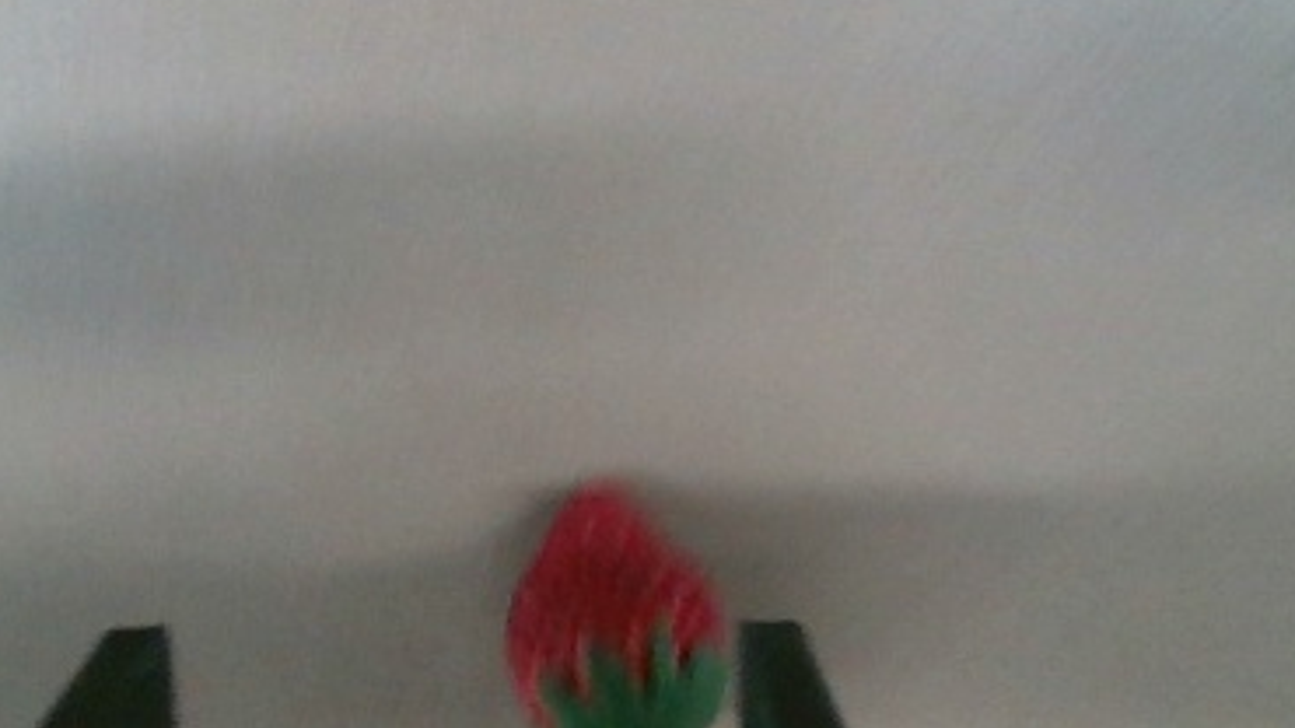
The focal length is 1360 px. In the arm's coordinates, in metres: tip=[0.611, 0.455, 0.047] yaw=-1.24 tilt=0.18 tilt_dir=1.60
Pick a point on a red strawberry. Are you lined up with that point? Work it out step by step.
Red strawberry: pixel (617, 638)
Going straight down, the gripper lands at: (515, 559)
Gap right in the image: about 0.018 m
Gap up in the image: about -0.003 m
Image right, in the arm's axes = (cos(yaw), sin(yaw)) = (cos(-1.24), sin(-1.24)) = (0.325, -0.946)
Image up, in the arm's axes = (-sin(yaw), cos(yaw)) = (0.946, 0.325)
Move = gap right * image right + gap up * image up = 0.018 * (0.325, -0.946) + (-0.003) * (0.946, 0.325) = (0.003, -0.018) m
New position = tip + move = (0.611, 0.455) + (0.003, -0.018) = (0.614, 0.437) m
Length of the move = sqrt(0.003^2 + (-0.018)^2) = 0.018 m
Lined up (within 0.02 m)? 0.018 < 0.02, so yes
